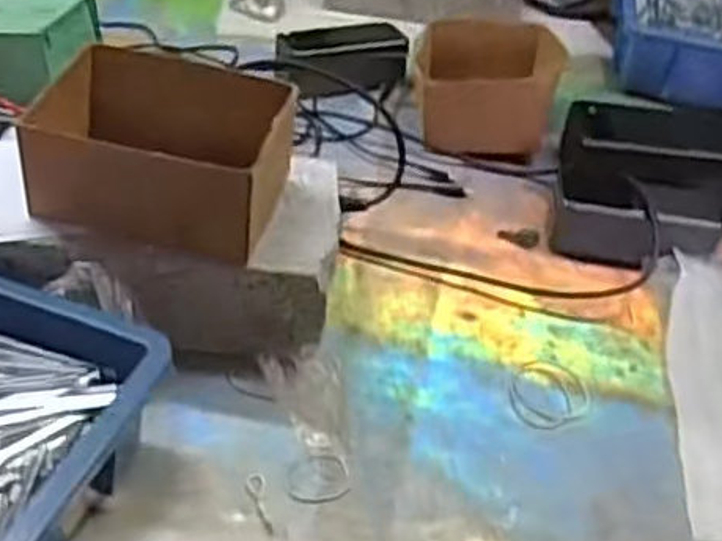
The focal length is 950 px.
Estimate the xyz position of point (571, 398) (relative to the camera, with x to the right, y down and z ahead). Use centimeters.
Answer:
(14.2, 8.6, 64.0)

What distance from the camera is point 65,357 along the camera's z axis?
1.776ft

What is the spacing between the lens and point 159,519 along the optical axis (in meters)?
0.523

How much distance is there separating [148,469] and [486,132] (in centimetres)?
40.4

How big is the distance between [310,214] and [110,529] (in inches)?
9.59

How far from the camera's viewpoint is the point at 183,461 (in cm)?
56.0

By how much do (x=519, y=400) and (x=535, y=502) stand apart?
8.1 cm

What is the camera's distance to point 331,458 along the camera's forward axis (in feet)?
1.877

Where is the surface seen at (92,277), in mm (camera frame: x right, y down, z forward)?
(-163, 4, 565)

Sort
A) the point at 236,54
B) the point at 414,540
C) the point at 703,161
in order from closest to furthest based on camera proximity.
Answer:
the point at 414,540
the point at 703,161
the point at 236,54

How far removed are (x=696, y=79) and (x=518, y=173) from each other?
22.9 cm

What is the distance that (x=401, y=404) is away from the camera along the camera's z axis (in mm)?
614

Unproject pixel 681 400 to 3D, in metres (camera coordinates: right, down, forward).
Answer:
(0.218, 0.088, 0.650)

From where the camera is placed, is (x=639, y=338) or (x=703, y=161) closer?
(x=639, y=338)

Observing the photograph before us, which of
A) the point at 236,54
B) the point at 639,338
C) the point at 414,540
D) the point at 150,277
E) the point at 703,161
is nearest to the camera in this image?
the point at 414,540

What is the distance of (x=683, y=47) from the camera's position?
0.936 meters

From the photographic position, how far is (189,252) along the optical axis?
589 mm

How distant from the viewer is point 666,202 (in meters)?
0.738

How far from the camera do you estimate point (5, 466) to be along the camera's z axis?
1.574 feet

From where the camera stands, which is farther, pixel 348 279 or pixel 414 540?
pixel 348 279

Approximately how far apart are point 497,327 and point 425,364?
0.228 feet

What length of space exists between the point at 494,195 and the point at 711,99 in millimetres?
292

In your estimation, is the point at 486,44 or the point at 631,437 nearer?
the point at 631,437
